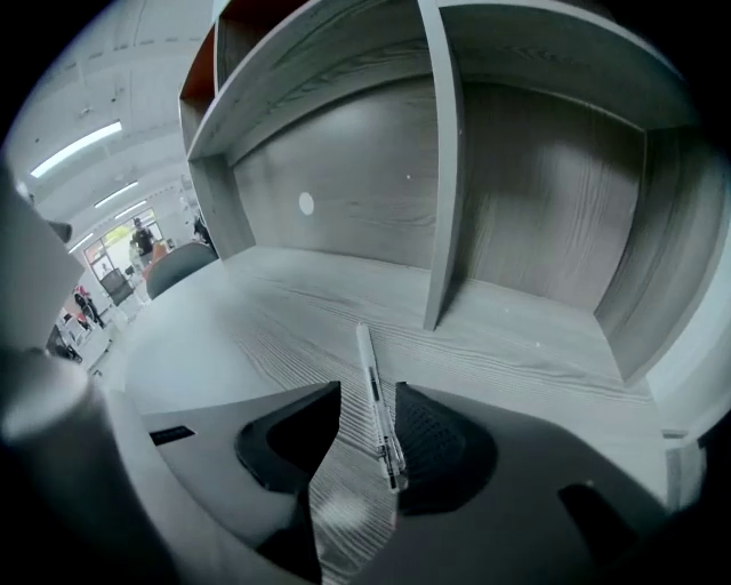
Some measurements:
Give the depth of the spot at [452, 190] relative to the camera. Answer in a sentence. -> The spot at [452, 190] lies at roughly 3.6 inches from the camera.
How far from the spot at [467, 179] is the spot at [323, 346]? Answer in a sentence. -> The estimated distance from the spot at [467, 179] to the spot at [323, 346] is 10.2 inches.
Quick one: the spot at [392, 310] nearer the lens than the spot at [323, 346]? (Y/N) -> N
How far is the spot at [320, 331] from me, looking through this camera? Answer in a sentence. -> From where the picture was taken, the spot at [320, 331] is about 7.3 inches away.
